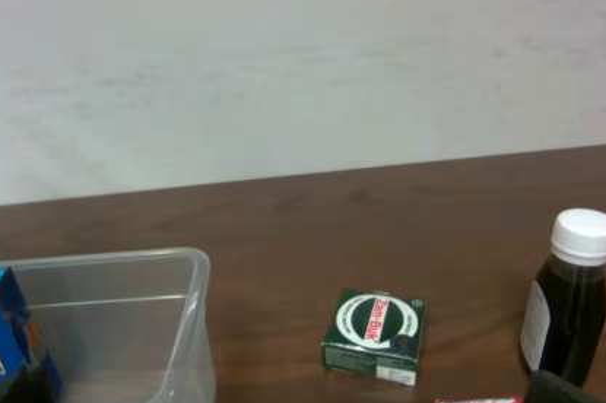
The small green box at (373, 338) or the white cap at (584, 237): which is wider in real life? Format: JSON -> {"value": "small green box"}
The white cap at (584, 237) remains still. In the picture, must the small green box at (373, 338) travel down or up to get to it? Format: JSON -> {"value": "up"}
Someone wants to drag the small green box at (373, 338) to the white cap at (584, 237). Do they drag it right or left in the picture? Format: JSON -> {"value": "right"}
